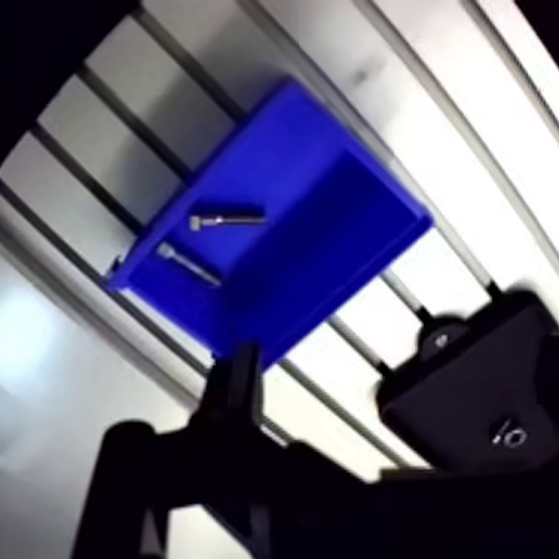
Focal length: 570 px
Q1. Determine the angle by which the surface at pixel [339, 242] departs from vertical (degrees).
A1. 10

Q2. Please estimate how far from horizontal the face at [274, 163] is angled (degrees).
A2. 3

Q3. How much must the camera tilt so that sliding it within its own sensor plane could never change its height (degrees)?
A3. 26

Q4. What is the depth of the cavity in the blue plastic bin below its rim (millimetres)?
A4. 72

